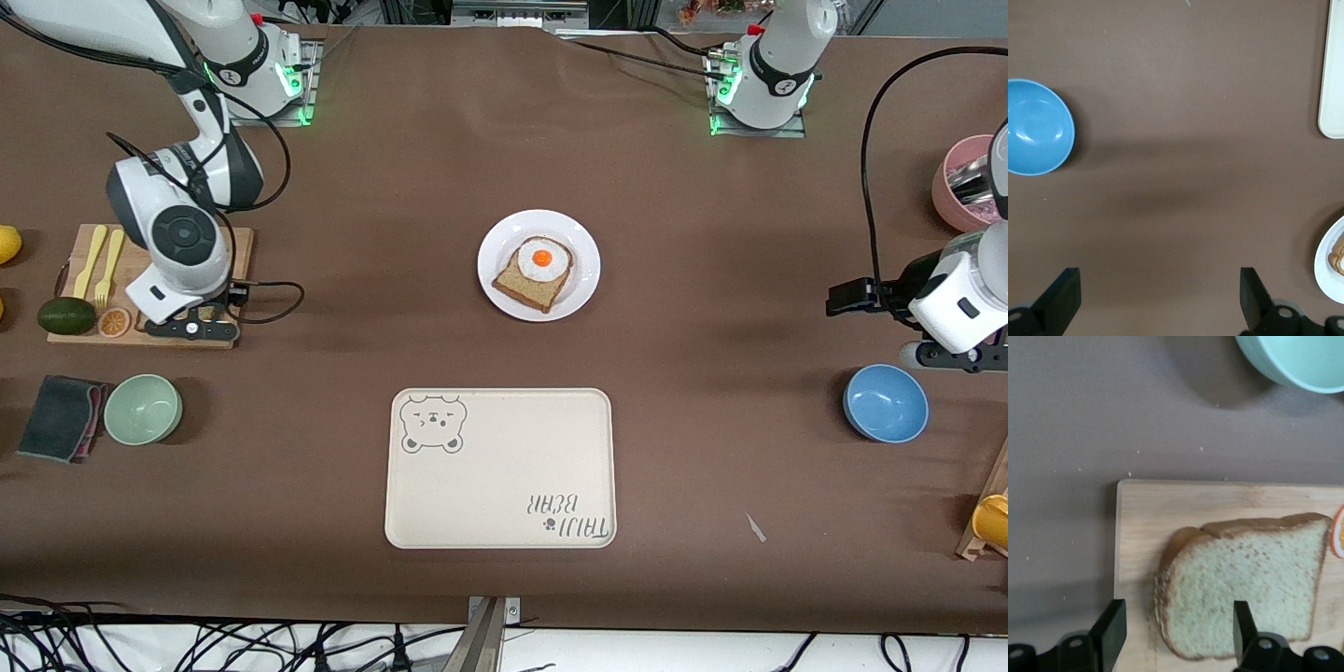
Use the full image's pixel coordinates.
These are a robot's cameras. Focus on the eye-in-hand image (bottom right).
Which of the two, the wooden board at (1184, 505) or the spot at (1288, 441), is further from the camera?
The spot at (1288, 441).

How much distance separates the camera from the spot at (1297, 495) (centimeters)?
24 cm.

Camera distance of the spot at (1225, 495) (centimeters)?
22 cm.

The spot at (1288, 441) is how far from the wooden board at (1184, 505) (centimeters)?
11 cm.

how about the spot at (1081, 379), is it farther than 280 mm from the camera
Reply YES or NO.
NO.

